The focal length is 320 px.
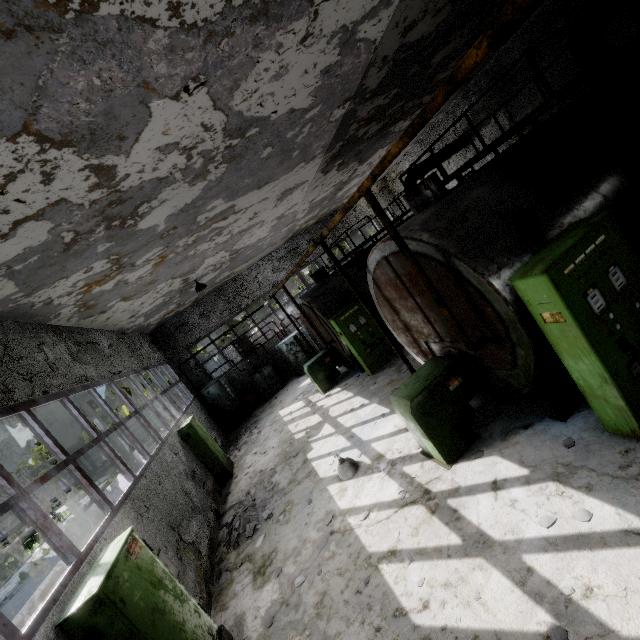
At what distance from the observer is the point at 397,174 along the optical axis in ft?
68.7

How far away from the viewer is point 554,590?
3164 mm

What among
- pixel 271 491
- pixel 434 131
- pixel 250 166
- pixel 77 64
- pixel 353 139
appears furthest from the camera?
pixel 434 131

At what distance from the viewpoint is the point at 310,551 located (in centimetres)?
574

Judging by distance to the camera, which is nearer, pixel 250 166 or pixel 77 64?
pixel 77 64

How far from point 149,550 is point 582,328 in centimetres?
661

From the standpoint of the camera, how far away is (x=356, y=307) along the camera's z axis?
11289 mm

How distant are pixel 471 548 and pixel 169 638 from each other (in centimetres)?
398

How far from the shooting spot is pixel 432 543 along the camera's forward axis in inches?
173

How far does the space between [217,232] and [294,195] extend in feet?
11.6

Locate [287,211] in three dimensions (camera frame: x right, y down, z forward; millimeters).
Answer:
(-1367, -4564, 13461)

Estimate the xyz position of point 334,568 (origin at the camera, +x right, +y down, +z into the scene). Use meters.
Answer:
(0.23, 3.95, 5.08)

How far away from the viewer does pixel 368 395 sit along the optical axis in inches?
395

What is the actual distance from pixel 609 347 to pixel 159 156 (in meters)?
6.75

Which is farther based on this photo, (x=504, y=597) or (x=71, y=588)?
(x=71, y=588)

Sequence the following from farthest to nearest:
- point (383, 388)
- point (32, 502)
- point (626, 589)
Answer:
point (383, 388)
point (32, 502)
point (626, 589)

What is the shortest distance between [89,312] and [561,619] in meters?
11.2

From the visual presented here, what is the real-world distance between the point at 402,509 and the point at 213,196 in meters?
7.60

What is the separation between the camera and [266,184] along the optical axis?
918 centimetres

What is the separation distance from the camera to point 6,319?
6.53 meters

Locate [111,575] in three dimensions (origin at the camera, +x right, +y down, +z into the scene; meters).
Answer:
(-2.56, 3.13, 3.92)

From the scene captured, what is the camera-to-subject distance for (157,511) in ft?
21.9

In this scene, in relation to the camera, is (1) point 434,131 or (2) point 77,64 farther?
(1) point 434,131
